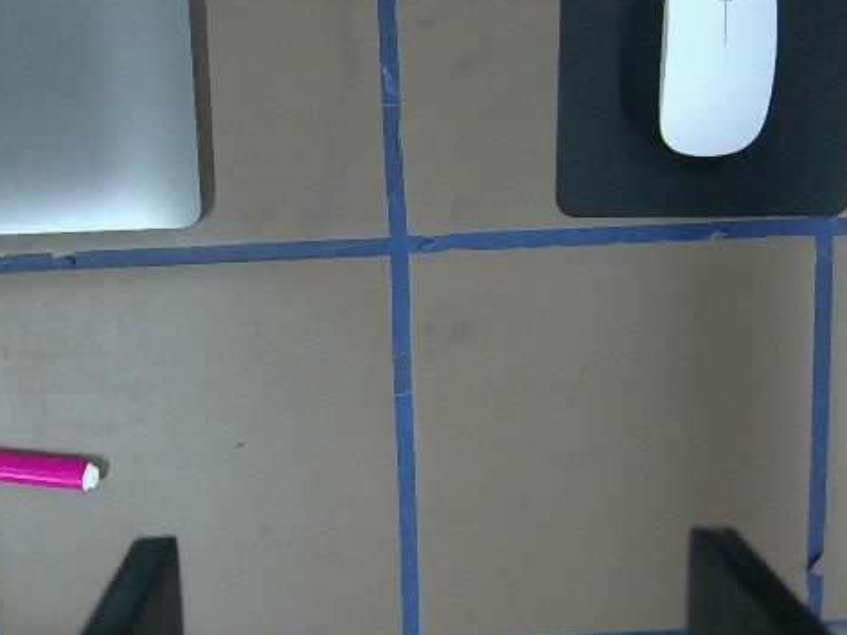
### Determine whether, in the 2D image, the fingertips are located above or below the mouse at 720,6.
Below

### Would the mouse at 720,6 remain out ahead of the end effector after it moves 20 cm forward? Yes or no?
Yes

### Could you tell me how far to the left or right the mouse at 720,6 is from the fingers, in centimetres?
Right: 16.9 cm

